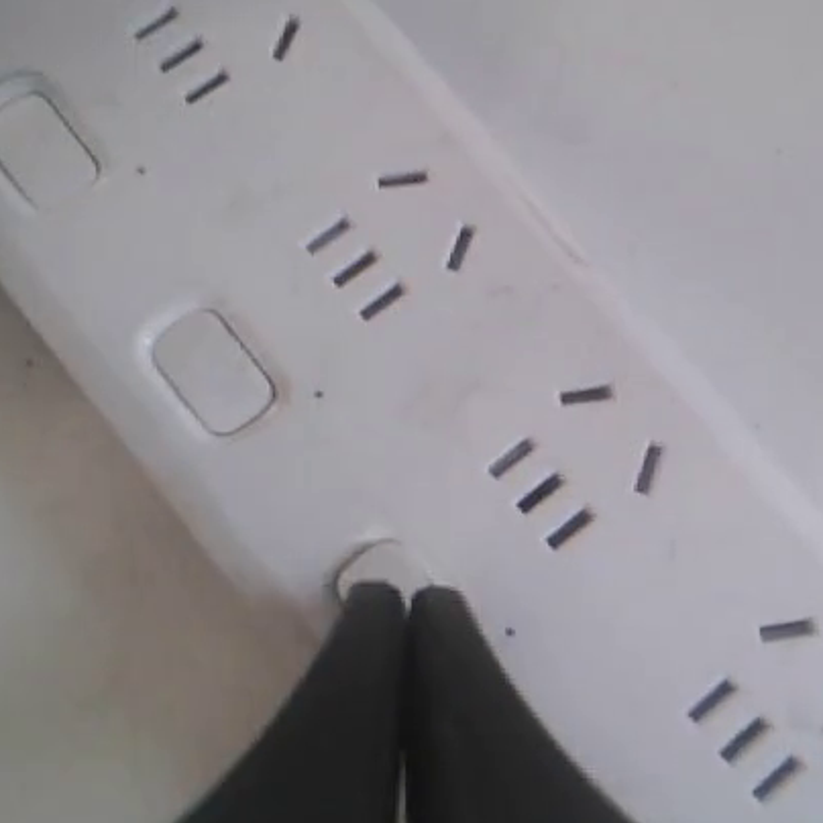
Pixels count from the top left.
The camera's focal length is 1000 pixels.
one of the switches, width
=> 1.2 cm
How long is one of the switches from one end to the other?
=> 1.8 cm
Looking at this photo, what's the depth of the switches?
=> 14.1 cm
